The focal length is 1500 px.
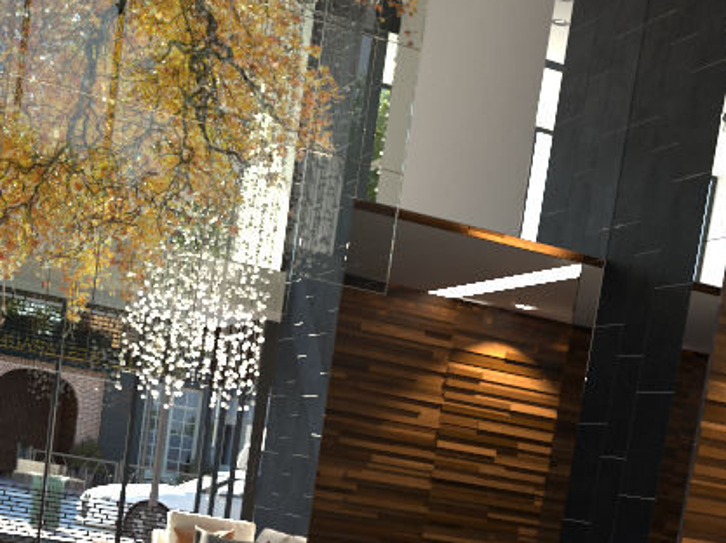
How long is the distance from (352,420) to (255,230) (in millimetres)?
4300

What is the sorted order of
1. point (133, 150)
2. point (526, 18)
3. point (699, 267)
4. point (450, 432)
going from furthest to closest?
point (450, 432) > point (526, 18) > point (699, 267) > point (133, 150)

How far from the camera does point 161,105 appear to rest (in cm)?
733

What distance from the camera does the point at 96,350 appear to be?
714 centimetres

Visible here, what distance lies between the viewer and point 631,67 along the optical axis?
9126mm

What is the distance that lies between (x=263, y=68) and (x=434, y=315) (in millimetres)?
4540

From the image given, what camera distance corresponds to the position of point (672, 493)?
7.66 meters

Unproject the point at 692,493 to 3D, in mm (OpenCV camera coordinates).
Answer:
(1653, 1063, 7541)

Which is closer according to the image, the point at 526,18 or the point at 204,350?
the point at 204,350

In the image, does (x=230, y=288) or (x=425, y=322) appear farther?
(x=425, y=322)

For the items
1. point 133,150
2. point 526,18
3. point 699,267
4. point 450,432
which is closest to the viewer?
point 133,150

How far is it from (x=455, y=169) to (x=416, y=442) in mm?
3410

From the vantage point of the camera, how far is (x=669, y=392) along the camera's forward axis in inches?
312

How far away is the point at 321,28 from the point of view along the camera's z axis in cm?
759

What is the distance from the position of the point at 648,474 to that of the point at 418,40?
2.40 meters

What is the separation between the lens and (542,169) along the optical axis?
8.91m

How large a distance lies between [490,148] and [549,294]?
87.1 inches

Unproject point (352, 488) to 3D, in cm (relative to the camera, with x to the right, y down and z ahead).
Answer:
(-10, 158, 1145)

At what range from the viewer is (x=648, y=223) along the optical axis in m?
8.58

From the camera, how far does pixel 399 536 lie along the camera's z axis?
1153 cm

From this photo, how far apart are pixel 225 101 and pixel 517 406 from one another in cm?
513

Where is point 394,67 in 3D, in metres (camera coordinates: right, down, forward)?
(0.16, -0.91, 7.69)

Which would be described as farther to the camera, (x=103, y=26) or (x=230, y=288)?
(x=230, y=288)
